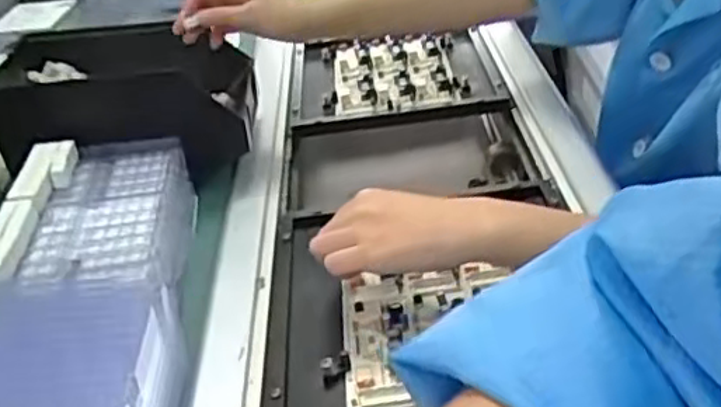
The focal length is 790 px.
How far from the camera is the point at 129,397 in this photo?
0.415 metres

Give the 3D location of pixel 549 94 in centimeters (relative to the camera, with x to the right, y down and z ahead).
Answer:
(19.1, -11.0, 80.0)

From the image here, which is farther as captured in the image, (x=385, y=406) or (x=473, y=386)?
(x=385, y=406)

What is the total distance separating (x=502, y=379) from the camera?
0.327m

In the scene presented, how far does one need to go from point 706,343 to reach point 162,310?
0.317 m

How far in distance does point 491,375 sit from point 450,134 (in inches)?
26.50

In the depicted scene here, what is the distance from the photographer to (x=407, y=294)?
0.567 metres

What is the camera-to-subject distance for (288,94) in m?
0.950

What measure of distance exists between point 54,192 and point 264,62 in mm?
292

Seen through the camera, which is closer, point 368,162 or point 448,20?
point 448,20

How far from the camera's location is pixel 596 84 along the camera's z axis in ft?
5.489

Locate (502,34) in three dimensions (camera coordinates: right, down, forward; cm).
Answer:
(14.3, -16.9, 79.9)

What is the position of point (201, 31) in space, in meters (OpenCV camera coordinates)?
(-0.134, -0.145, 0.693)

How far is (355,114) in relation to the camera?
2.704 feet

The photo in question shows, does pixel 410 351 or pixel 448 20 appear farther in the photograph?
pixel 448 20

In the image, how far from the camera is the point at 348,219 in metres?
0.514

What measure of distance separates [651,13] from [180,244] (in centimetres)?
42.8

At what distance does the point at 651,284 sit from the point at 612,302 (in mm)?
36

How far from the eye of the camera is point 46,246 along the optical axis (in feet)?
1.888

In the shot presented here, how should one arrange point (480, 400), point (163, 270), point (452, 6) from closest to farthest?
point (480, 400) → point (163, 270) → point (452, 6)

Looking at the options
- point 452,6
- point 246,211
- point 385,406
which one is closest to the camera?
point 385,406

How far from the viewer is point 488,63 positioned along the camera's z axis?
0.813 metres

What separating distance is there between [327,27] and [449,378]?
0.472 meters
